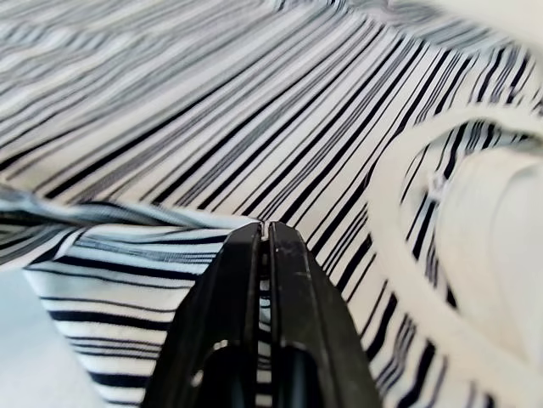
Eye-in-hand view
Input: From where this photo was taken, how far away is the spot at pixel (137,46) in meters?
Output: That's 0.214 meters.
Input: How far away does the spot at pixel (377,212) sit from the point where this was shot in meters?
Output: Depth: 0.146 meters.
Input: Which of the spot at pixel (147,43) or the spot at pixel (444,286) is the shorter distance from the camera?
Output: Pretty sure it's the spot at pixel (444,286).
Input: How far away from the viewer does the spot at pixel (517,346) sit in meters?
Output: About 0.115 meters from the camera.
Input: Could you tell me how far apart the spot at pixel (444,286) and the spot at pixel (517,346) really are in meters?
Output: I'd say 0.038 meters.
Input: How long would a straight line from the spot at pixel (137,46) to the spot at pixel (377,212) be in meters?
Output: roughly 0.232 meters
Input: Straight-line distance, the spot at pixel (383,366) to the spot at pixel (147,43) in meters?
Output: It comes to 0.283 meters.
